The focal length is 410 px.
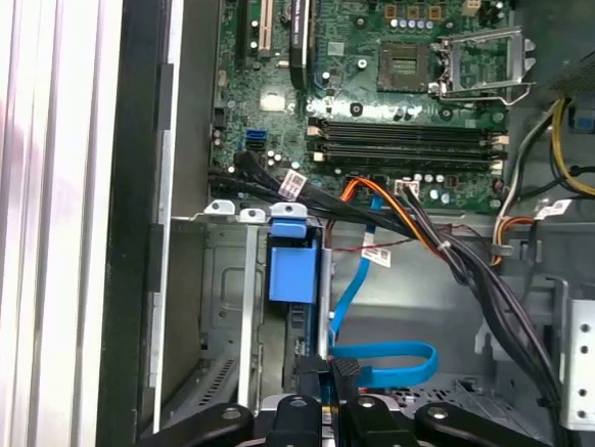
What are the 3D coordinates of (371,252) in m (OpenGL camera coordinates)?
(0.053, -0.021, -0.291)

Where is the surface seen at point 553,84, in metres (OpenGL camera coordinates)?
(0.188, 0.102, -0.293)

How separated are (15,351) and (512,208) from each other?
45.3 cm

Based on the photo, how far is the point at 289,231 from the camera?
0.194 metres

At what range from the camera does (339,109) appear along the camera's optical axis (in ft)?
1.111

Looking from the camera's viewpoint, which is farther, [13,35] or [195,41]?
[13,35]

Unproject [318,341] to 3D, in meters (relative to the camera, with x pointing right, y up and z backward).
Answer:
(0.011, -0.060, -0.207)

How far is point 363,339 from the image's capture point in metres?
0.352

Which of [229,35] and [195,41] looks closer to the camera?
[195,41]

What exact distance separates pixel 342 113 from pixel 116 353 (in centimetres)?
24.8

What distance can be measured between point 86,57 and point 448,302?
39.1 centimetres

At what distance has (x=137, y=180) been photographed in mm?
184

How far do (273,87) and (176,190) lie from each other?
179 millimetres

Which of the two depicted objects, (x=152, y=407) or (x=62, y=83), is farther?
(x=62, y=83)

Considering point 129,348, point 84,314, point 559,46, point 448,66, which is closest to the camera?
point 129,348

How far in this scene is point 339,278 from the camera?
1.149ft

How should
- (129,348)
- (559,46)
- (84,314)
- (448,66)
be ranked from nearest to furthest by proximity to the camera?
(129,348), (559,46), (448,66), (84,314)

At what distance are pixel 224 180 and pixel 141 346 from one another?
0.141 metres

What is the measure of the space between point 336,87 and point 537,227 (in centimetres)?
18.7

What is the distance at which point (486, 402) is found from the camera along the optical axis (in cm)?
31.2

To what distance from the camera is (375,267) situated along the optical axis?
1.157 ft

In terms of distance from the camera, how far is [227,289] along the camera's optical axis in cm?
35.3

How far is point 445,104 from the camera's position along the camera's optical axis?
33.5cm
